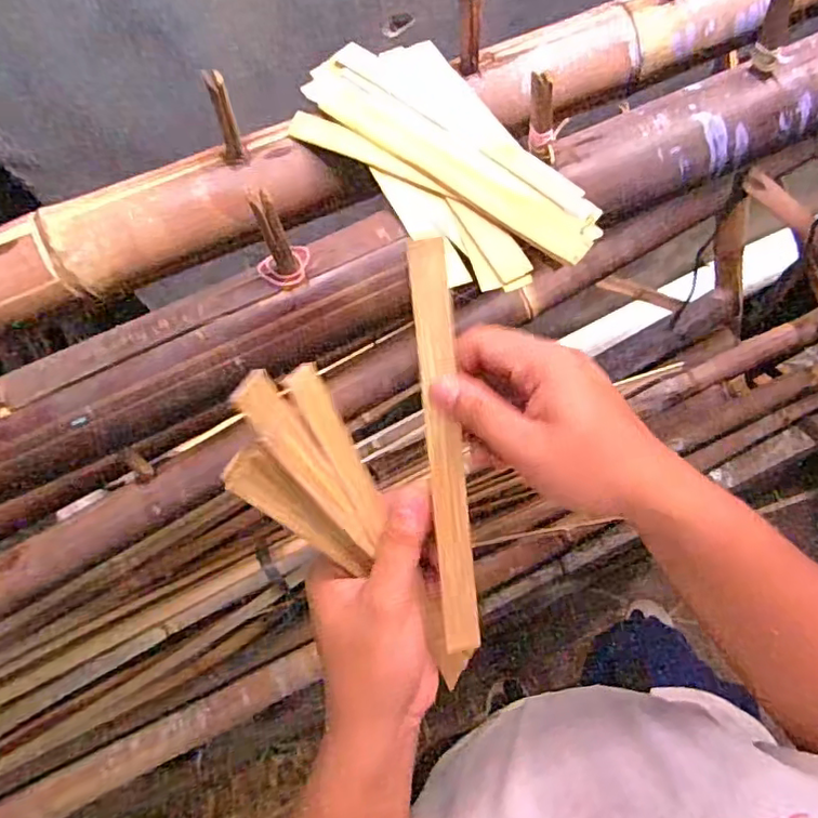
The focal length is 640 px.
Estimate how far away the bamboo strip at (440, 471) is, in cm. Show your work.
Endpoints: (426, 239), (466, 658)
True size ≈ 23.1 cm
Size in pixels = √((466 - 426)² + (658 - 239)²) = 421 px
Distance from the camera = focal length × true size / size in pixels = 640 × 23.1 / 421 = 35.1 cm
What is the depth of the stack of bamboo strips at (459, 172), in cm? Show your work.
Endpoints: (344, 45), (576, 263)
True size ≈ 21.8 cm
Size in pixels = √((576 - 344)² + (263 - 45)²) = 318 px
Distance from the camera = focal length × true size / size in pixels = 640 × 21.8 / 318 = 43.9 cm
